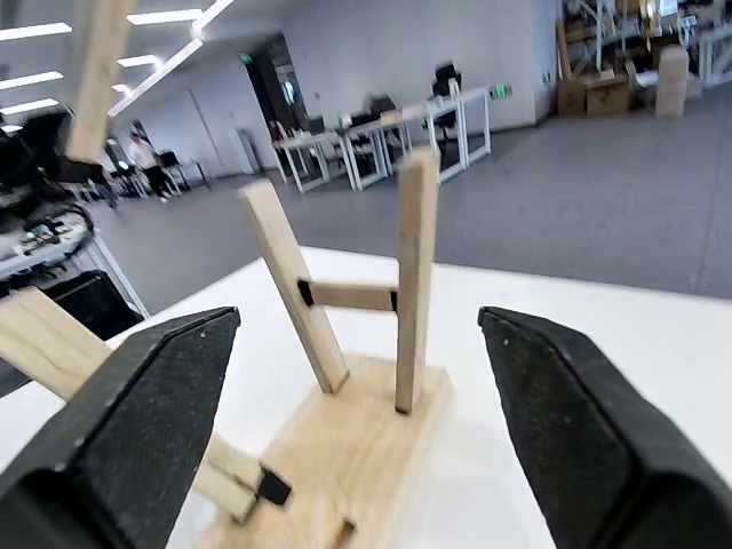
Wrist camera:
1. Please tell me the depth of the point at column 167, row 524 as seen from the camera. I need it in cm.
I'd estimate 6.6 centimetres.
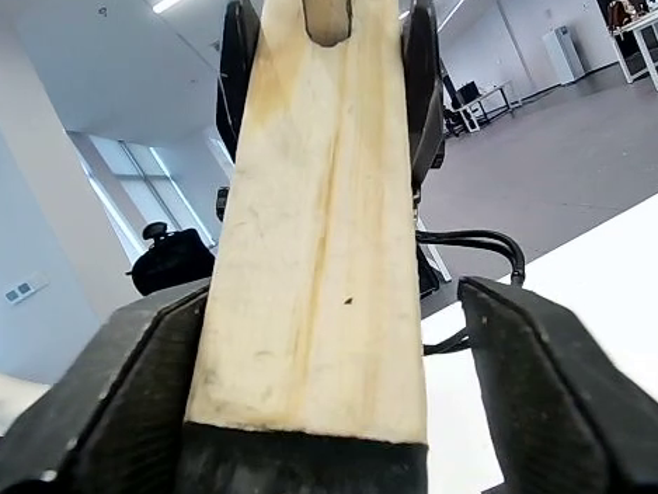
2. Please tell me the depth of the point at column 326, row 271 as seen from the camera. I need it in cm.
I'd estimate 8.0 centimetres.
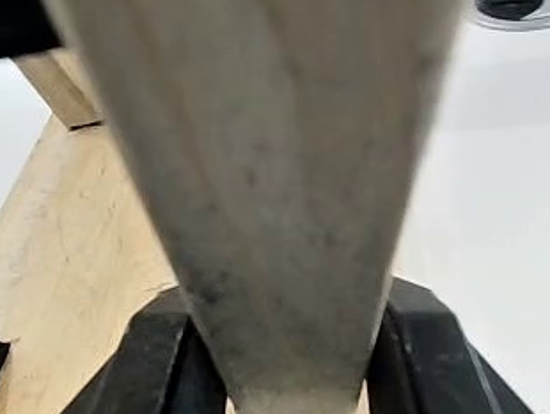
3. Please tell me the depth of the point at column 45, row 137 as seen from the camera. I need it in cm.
I'd estimate 23.9 centimetres.
